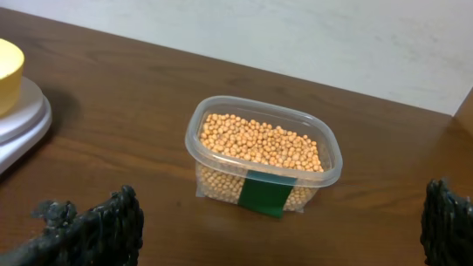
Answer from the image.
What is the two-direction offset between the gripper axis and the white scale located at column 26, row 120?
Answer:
It's 23.4 centimeters left and 4.2 centimeters down.
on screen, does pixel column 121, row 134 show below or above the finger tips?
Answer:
Pixel column 121, row 134 appears above the finger tips in the shot.
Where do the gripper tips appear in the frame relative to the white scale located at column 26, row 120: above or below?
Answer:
In the frame, the gripper tips are below the white scale located at column 26, row 120.
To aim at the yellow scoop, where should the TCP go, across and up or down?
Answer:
Just 23.4 centimeters left and 0.2 centimeters up.
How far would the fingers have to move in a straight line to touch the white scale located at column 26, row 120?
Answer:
It measures 28.8 centimeters.
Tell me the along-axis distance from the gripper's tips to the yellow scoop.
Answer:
About 16.9 centimeters, forward only.
